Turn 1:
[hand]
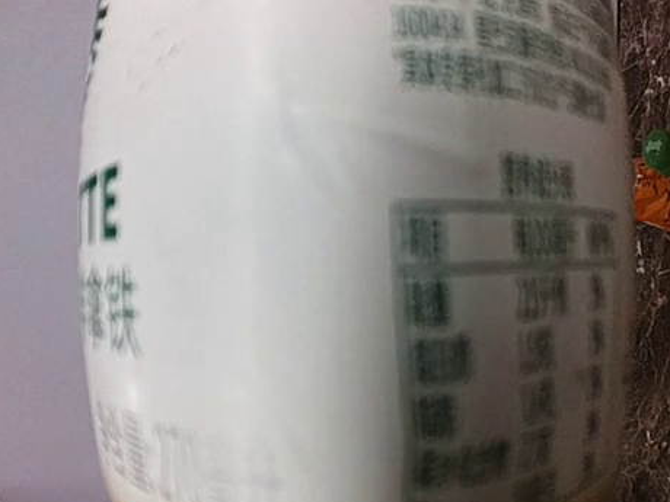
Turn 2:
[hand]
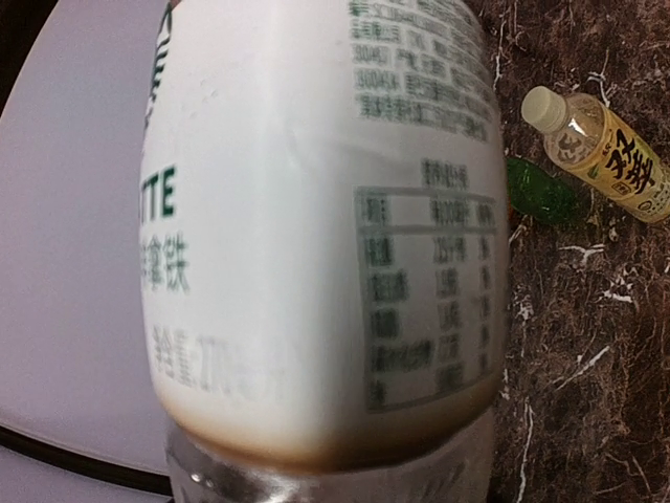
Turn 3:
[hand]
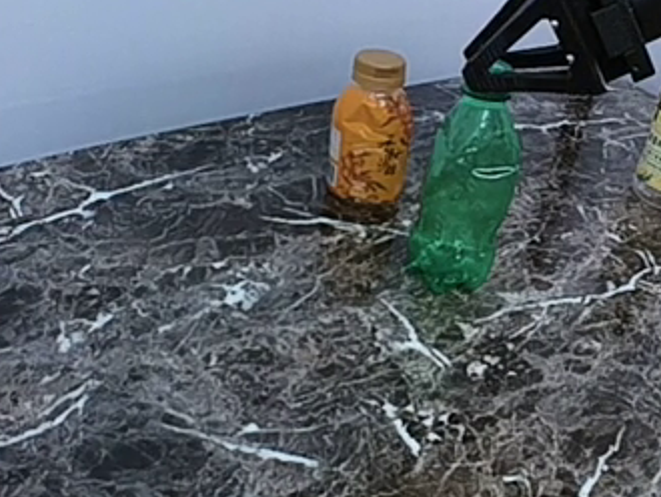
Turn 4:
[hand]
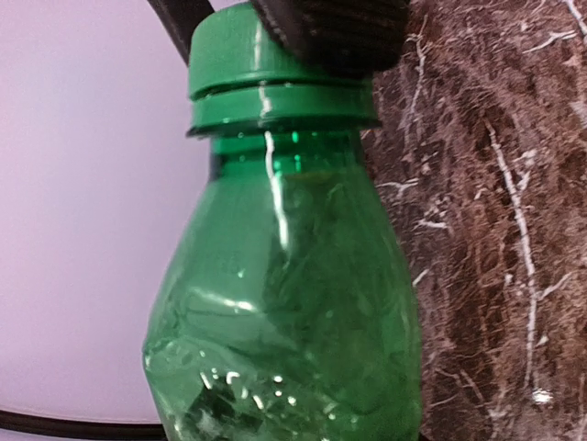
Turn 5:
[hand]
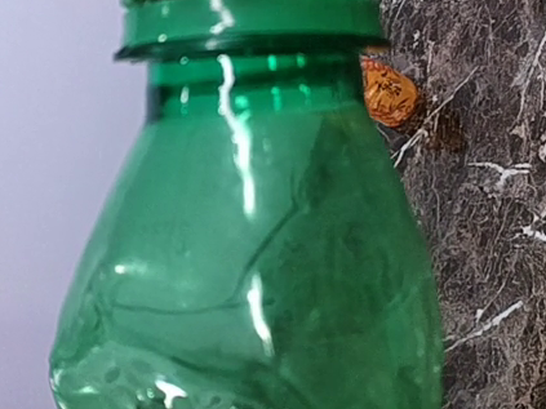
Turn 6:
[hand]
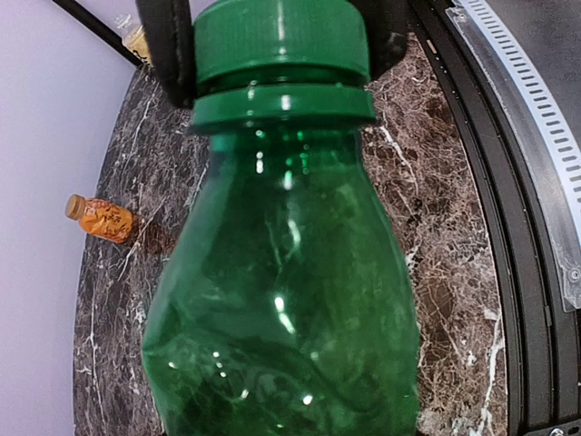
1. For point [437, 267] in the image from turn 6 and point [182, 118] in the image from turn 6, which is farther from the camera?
Point [182, 118] in the image from turn 6
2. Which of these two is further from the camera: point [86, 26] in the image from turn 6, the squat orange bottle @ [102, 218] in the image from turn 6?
Point [86, 26] in the image from turn 6
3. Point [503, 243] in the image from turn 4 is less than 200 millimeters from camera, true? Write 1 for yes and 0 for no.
0
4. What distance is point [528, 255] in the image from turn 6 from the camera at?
213 millimeters
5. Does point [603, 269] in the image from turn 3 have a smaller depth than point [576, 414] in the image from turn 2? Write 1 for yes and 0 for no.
0
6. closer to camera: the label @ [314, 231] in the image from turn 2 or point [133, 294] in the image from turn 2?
The label @ [314, 231] in the image from turn 2
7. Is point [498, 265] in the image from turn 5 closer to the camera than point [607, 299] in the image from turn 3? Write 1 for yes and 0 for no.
1
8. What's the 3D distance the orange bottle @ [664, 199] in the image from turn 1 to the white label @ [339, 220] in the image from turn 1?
467 millimeters
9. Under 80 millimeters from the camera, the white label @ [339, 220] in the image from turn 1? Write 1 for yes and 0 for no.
1
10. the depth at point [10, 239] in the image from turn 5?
508 millimeters
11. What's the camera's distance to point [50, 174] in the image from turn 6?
561 millimeters
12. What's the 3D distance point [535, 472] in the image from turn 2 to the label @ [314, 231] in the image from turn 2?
457 millimeters
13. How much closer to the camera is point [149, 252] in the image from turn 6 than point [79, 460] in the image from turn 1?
100 millimeters
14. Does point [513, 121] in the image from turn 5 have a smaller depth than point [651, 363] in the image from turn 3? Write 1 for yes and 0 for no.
1
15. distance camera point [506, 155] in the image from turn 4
267 millimeters
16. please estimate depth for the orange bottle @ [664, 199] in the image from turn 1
396 millimeters
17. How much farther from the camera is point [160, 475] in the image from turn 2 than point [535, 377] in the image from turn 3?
123 millimeters
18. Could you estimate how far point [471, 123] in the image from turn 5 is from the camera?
400 millimeters
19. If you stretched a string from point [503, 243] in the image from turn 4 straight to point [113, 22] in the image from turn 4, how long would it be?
803 millimeters
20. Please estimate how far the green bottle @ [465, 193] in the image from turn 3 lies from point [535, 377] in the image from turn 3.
123 millimeters
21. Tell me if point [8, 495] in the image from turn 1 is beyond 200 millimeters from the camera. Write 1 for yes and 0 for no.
1
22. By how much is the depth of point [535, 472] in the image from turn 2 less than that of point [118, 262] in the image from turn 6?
168 millimeters
